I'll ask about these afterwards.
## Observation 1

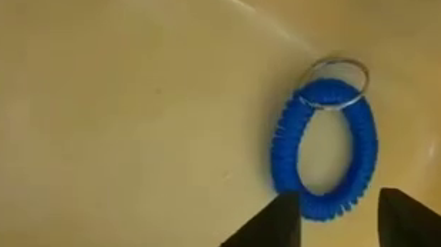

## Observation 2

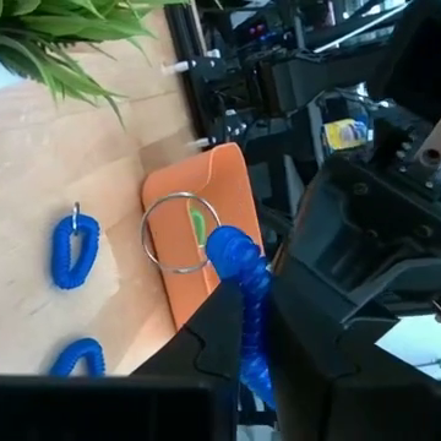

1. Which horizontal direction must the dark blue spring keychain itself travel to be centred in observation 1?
left
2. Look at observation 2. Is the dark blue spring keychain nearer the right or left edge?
left
